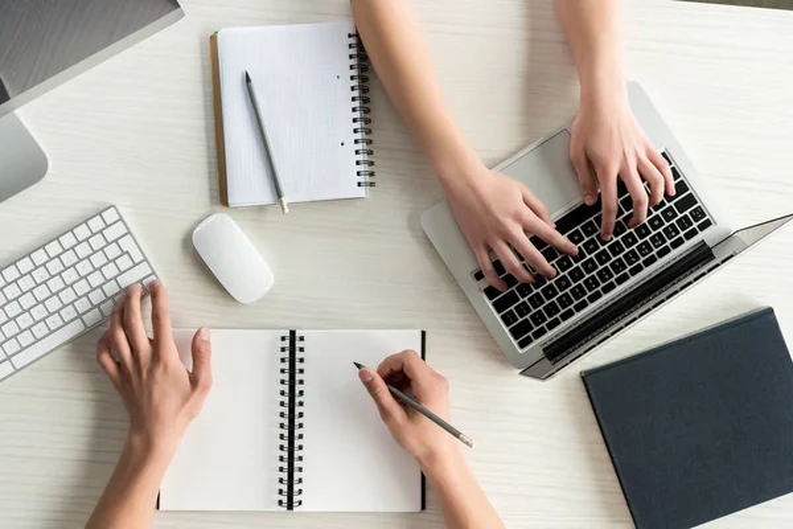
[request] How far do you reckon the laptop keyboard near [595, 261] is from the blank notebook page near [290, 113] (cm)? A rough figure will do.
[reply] 40 centimeters
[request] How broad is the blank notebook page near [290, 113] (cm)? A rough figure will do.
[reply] 16 centimeters
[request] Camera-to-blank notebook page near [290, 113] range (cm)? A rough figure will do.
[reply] 128 centimeters
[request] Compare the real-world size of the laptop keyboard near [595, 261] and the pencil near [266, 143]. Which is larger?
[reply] the laptop keyboard
